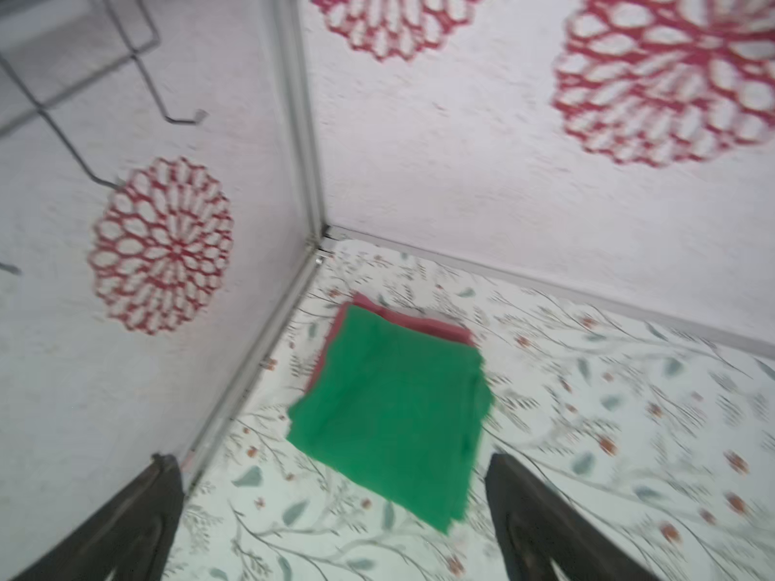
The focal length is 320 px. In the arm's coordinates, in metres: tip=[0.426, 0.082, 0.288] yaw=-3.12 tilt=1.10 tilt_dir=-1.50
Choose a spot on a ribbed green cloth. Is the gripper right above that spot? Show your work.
Ribbed green cloth: at (387, 420)
Going straight down, the gripper lands at: (367, 523)
Offset right in the image ~ 0.026 m
Offset up in the image ~ 0.076 m
Image right, in the arm's axes = (cos(yaw), sin(yaw)) = (cos(-3.12), sin(-3.12)) = (-1.000, -0.022)
Image up, in the arm's axes = (-sin(yaw), cos(yaw)) = (0.022, -1.000)
Move = offset right * image right + offset up * image up = 0.026 * (-1.000, -0.022) + 0.076 * (0.022, -1.000) = (-0.024, -0.077) m
Goal = tip + move = (0.426, 0.082) + (-0.024, -0.077) = (0.402, 0.005) m
Length of the move = sqrt((-0.024)**2 + (-0.077)**2) = 0.081 m
Lined up (within 0.02 m)? 0.081 >= 0.02, so no
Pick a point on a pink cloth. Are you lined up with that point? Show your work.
Pink cloth: at (432, 328)
Going straight down, the gripper lands at: (367, 523)
Offset right in the image ~ 0.092 m
Offset up in the image ~ 0.185 m
Image right, in the arm's axes = (cos(yaw), sin(yaw)) = (cos(-3.12), sin(-3.12)) = (-1.000, -0.022)
Image up, in the arm's axes = (-sin(yaw), cos(yaw)) = (0.022, -1.000)
Move = offset right * image right + offset up * image up = 0.092 * (-1.000, -0.022) + 0.185 * (0.022, -1.000) = (-0.088, -0.187) m
Goal = tip + move = (0.426, 0.082) + (-0.088, -0.187) = (0.338, -0.105) m
Length of the move = sqrt((-0.088)**2 + (-0.187)**2) = 0.207 m
Lined up (within 0.02 m)? 0.207 >= 0.02, so no
